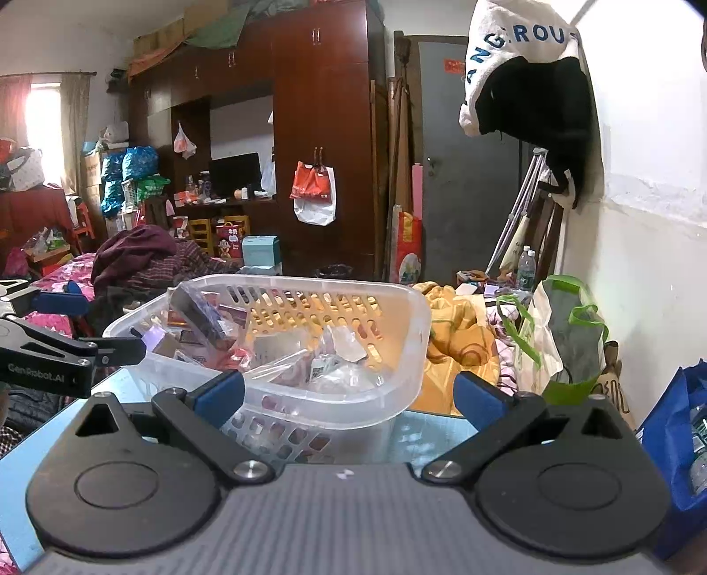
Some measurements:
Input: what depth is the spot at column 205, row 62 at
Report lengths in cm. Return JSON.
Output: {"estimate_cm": 215.3}
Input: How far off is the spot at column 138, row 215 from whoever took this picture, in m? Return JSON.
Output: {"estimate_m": 2.448}
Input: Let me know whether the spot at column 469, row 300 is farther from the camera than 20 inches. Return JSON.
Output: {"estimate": true}
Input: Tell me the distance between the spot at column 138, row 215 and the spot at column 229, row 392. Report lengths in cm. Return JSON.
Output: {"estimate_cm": 308.2}
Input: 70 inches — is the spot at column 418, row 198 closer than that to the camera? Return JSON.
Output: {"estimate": false}
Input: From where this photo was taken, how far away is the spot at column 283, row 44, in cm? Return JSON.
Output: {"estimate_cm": 194.3}
